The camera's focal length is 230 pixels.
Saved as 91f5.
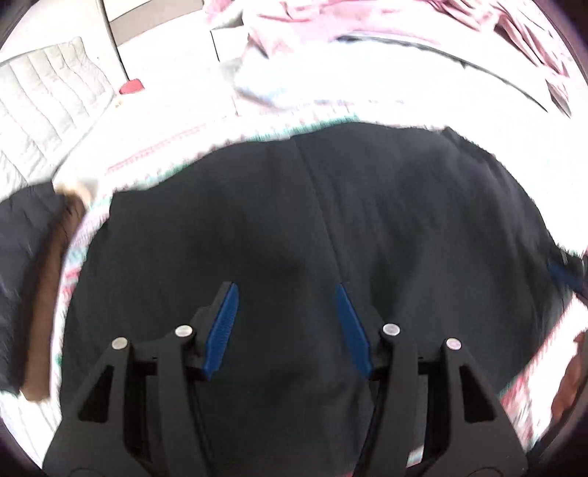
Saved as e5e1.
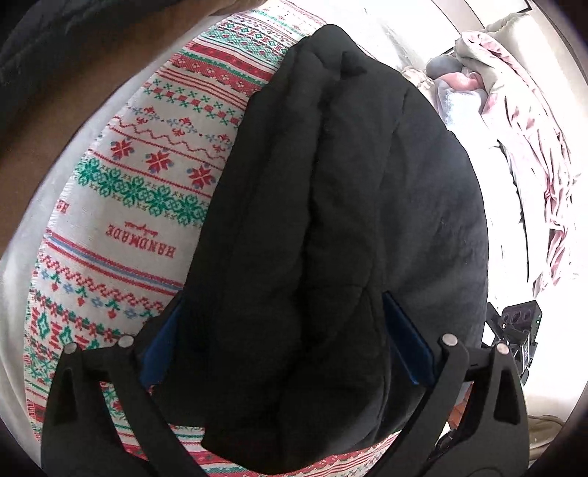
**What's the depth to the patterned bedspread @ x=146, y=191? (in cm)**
The image puts the patterned bedspread @ x=146, y=191 at a depth of 10.2 centimeters.

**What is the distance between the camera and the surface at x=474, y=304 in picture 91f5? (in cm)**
The z-distance from the camera to the surface at x=474, y=304 in picture 91f5 is 14.5 centimeters.

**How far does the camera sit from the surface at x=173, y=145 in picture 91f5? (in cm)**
The camera depth at the surface at x=173, y=145 in picture 91f5 is 40.8 centimeters.

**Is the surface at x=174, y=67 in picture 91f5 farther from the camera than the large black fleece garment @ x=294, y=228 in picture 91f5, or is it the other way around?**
Of the surface at x=174, y=67 in picture 91f5 and the large black fleece garment @ x=294, y=228 in picture 91f5, the more remote from the camera is the surface at x=174, y=67 in picture 91f5.

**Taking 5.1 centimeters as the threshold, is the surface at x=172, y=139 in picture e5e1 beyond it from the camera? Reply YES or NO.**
YES.

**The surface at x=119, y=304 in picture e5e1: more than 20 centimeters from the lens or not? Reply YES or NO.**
NO.

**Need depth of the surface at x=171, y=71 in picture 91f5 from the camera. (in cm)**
In camera coordinates, the surface at x=171, y=71 in picture 91f5 has a depth of 134.8 centimeters.

